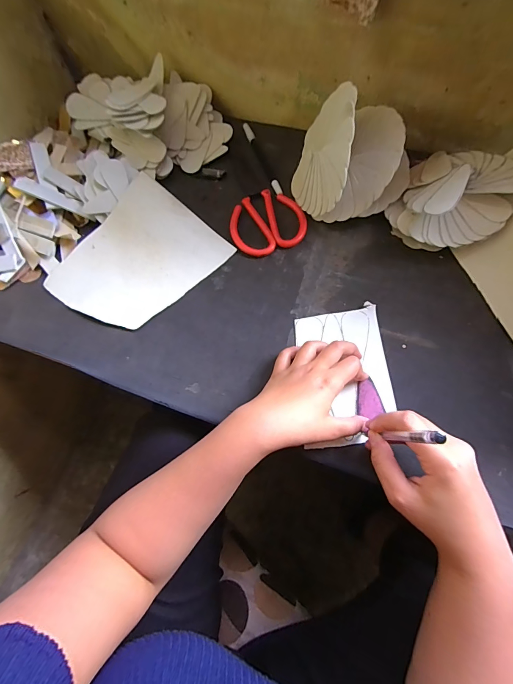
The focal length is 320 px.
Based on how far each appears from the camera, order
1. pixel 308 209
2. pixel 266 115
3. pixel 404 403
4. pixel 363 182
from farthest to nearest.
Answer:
1. pixel 266 115
2. pixel 308 209
3. pixel 363 182
4. pixel 404 403

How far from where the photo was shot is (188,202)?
458 mm

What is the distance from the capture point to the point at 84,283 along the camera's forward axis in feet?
1.356

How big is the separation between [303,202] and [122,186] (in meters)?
0.248

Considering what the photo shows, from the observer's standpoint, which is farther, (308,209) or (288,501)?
(288,501)

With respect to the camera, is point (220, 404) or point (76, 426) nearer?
point (220, 404)

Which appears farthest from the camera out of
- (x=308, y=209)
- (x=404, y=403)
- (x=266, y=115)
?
(x=266, y=115)

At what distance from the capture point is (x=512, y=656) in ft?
0.764

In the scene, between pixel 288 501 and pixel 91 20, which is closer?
pixel 91 20

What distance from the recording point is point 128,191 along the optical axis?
444mm

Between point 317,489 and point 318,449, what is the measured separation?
0.462 meters

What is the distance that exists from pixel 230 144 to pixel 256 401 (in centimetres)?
39.2

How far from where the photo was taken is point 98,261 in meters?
0.425

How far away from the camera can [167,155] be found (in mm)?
469

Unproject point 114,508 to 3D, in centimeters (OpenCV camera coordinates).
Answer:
(-14.1, 16.4, 31.9)

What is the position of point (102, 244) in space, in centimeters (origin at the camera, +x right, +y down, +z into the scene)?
(-20.8, -13.3, 43.7)

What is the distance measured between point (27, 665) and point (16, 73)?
668 millimetres

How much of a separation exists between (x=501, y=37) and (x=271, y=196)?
0.928ft

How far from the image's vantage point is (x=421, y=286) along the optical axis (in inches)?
15.53

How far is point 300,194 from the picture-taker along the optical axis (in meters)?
0.434

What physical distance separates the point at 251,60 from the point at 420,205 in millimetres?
300

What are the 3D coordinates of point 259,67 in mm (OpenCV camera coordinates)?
(4, -371, 435)

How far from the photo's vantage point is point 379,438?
28.5cm
